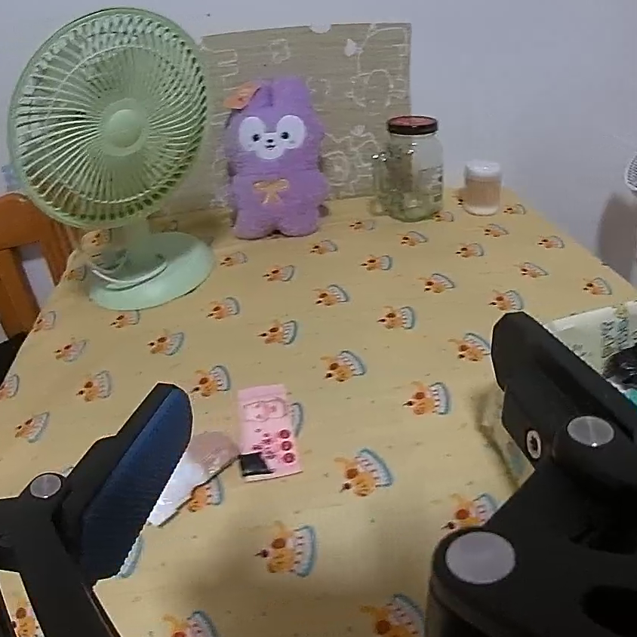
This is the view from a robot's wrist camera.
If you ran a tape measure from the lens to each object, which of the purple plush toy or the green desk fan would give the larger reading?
The purple plush toy

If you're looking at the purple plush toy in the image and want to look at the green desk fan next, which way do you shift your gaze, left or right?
Left

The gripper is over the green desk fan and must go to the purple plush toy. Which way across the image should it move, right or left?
Right

